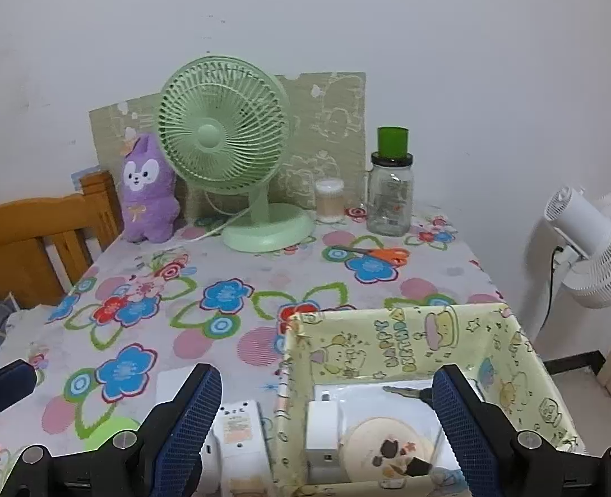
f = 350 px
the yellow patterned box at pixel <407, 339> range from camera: 0.285 m.
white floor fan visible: Yes.
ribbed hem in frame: No.
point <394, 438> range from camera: 0.241 m.
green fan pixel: <231, 148>
